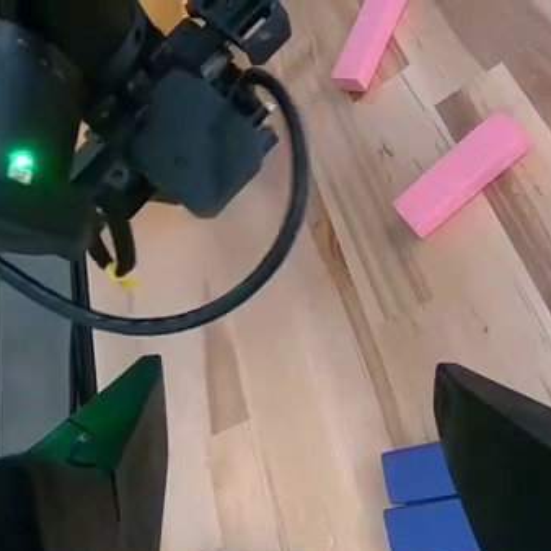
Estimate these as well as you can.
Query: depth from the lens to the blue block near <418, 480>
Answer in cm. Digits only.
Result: 25.2
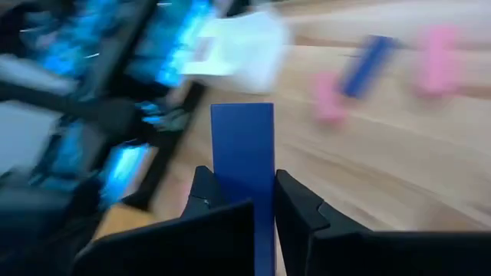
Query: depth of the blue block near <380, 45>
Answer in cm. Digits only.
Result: 28.3
